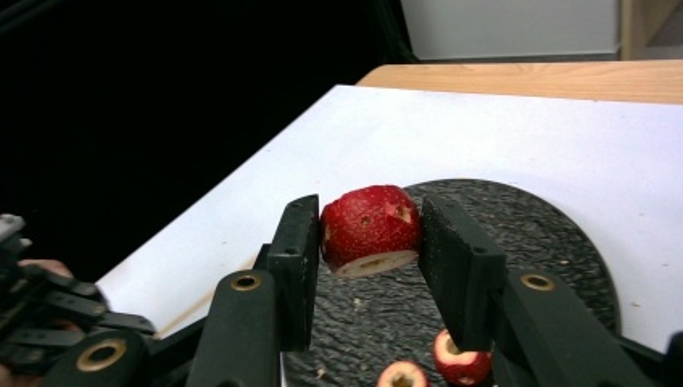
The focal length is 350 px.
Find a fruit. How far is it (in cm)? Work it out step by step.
Location: (371, 237)
Opposite edges: (359, 188), (380, 271)
Size in pixels = √((380 − 359)² + (271 − 188)²) = 86 px
Physical size ≈ 2.4 cm
Distance = focal length × physical size ÷ size in pixels = 350 × 2.4 ÷ 86 = 9.8 cm
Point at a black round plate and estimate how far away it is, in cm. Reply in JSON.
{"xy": [377, 324], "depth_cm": 24.0}
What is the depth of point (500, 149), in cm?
31.7
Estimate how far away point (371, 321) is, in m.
0.243
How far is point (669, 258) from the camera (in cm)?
19.5
